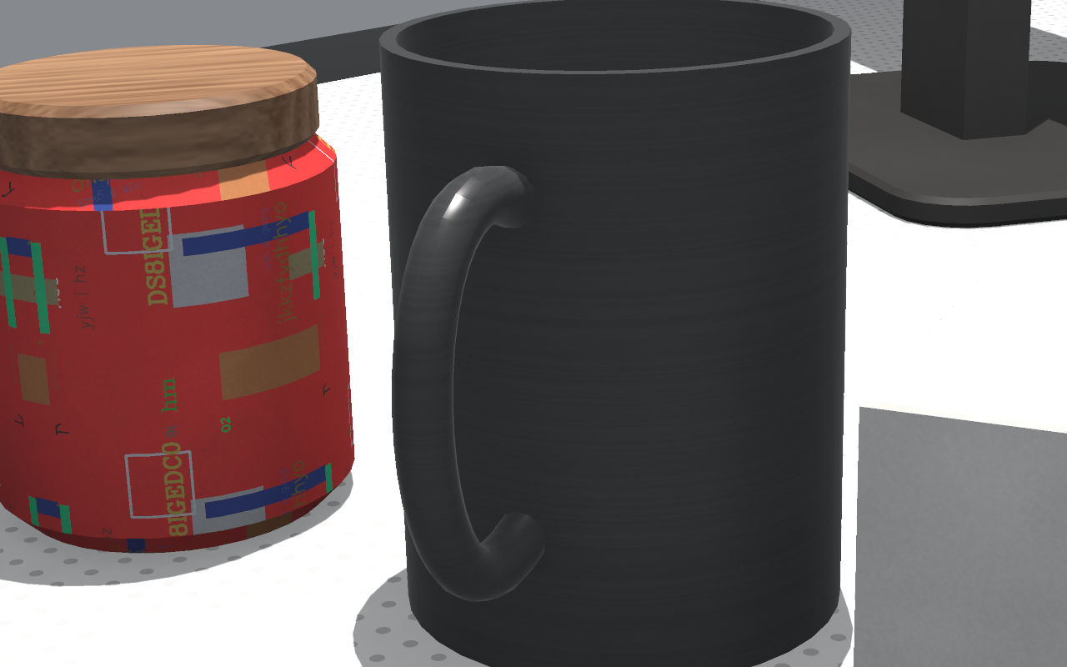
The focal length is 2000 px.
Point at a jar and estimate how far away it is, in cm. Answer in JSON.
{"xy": [169, 298], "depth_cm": 40.3}
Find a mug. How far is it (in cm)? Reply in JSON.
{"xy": [619, 326], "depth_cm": 34.2}
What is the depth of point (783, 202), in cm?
34.6
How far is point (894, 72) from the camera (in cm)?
86.3
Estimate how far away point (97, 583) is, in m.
0.412
